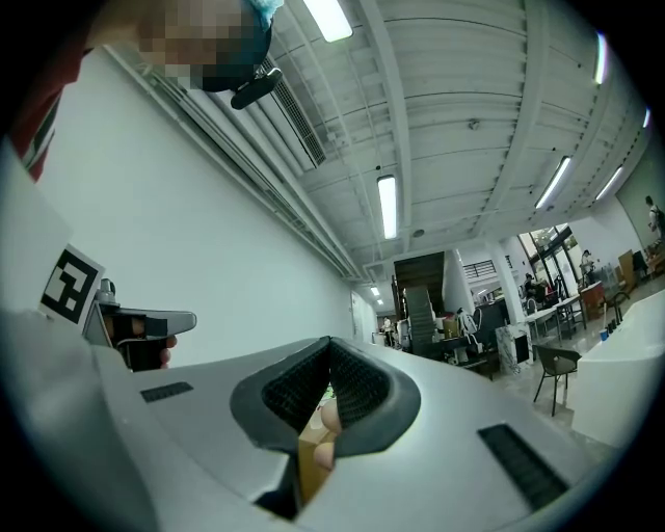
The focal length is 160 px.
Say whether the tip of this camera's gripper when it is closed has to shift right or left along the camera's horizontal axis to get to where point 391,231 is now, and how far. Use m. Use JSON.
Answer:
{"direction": "right", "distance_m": 0.824}

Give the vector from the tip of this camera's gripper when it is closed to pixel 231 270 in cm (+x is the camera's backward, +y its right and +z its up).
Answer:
(-101.7, -81.0, -2.5)

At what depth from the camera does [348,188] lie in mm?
1857

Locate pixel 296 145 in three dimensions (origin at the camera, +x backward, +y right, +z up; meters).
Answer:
(-1.177, -0.322, 1.012)

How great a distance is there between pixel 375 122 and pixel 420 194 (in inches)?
45.29

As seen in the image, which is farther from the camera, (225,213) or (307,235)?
(307,235)

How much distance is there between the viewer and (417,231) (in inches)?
85.66

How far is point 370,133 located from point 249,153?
1124 mm

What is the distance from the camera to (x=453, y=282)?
2728 mm

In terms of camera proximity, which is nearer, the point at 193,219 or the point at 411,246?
the point at 193,219

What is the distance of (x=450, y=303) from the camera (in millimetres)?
2833

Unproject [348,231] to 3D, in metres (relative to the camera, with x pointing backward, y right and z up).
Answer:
(-2.599, 0.258, 0.503)

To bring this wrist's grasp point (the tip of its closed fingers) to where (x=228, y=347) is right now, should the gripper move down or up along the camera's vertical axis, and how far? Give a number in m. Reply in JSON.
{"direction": "down", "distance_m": 0.577}

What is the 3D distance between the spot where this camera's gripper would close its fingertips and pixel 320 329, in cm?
236.5

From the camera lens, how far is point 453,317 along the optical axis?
2.18m

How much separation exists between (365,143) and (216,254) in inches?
66.30

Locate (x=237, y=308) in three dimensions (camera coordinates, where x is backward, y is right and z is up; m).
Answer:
(-1.098, -0.757, -0.373)

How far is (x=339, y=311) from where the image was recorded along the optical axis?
124.43 inches

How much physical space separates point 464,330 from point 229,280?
2.91 m

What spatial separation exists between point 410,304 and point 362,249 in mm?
1417

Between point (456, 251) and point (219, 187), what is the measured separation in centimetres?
388.2

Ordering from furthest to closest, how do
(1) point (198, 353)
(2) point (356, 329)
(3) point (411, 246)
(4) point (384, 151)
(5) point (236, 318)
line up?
(2) point (356, 329)
(3) point (411, 246)
(4) point (384, 151)
(5) point (236, 318)
(1) point (198, 353)

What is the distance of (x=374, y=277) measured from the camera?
3.63 meters

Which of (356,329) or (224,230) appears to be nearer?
(224,230)

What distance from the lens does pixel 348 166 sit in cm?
159.6

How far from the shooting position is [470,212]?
6.818 feet

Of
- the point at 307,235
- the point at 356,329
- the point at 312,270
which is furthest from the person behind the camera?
the point at 356,329
